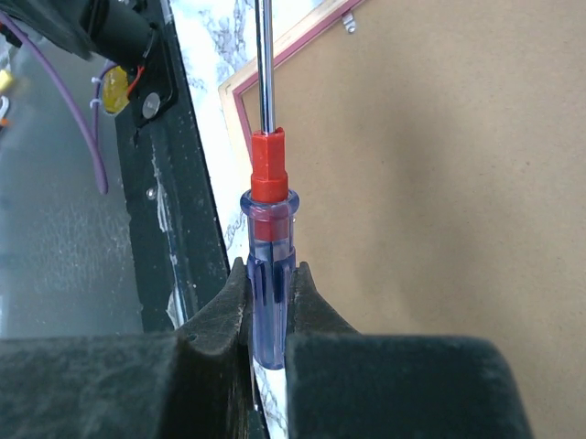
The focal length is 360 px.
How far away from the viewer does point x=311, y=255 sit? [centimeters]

Approx. 25.5 cm

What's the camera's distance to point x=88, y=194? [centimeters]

Approx. 46.3 cm

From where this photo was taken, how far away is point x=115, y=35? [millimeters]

Approx. 379 mm

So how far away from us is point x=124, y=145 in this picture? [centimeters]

Approx. 42.9 cm

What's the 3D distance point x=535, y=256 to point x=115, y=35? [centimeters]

Approx. 43.0 cm

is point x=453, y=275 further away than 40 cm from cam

No

